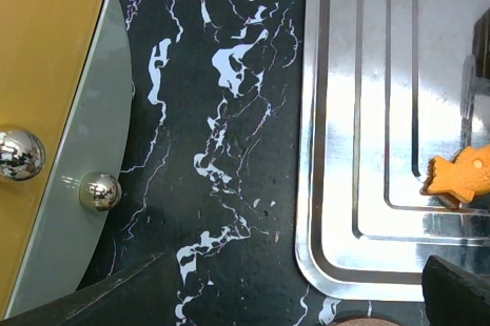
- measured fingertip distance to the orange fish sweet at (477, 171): 19.6 cm.
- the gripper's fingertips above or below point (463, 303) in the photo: Above.
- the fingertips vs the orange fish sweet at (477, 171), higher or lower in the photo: Lower.
